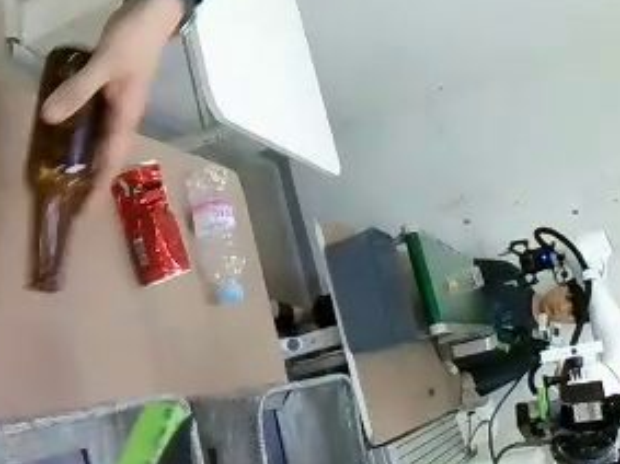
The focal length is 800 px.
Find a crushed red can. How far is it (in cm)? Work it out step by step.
Location: (139, 198)
Edge pixels: (133, 166), (167, 279)
Apparent span = √((167 - 133)² + (279 - 166)²) = 118 px
True span ≈ 12.4 cm
Depth = focal length × true span / apparent span = 800 × 12.4 / 118 = 84.1 cm
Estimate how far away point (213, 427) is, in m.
0.77
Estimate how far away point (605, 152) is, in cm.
363.8
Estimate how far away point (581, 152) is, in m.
3.67
